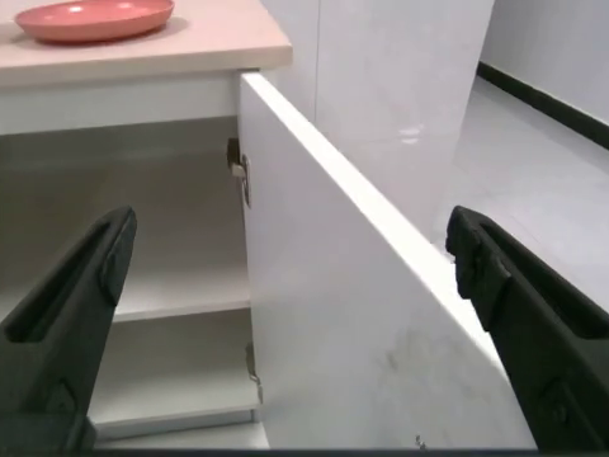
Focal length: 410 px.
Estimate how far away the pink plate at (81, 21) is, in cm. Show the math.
Physical size ≈ 14.9 cm
Edges: (15, 21), (166, 21)
Apparent size = 166 − 15 = 151 px
Depth = focal length × physical size / apparent size = 410 × 14.9 / 151 = 40.5 cm
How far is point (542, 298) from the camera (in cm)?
8.4
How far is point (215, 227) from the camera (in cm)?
72.2
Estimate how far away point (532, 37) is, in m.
1.838
